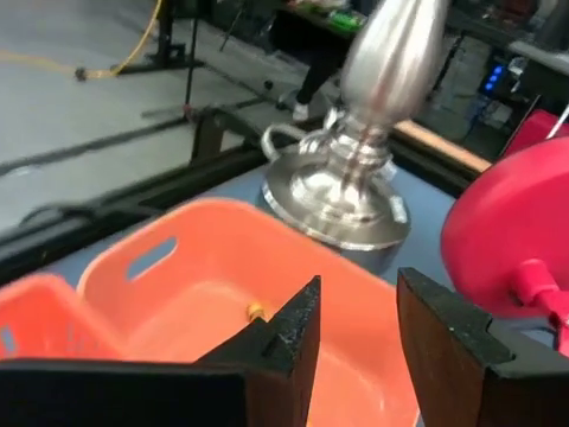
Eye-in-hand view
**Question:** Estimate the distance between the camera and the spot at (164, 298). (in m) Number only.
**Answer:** 0.214

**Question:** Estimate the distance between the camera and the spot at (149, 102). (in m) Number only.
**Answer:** 2.263

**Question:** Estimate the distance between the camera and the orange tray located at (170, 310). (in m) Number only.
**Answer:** 0.218

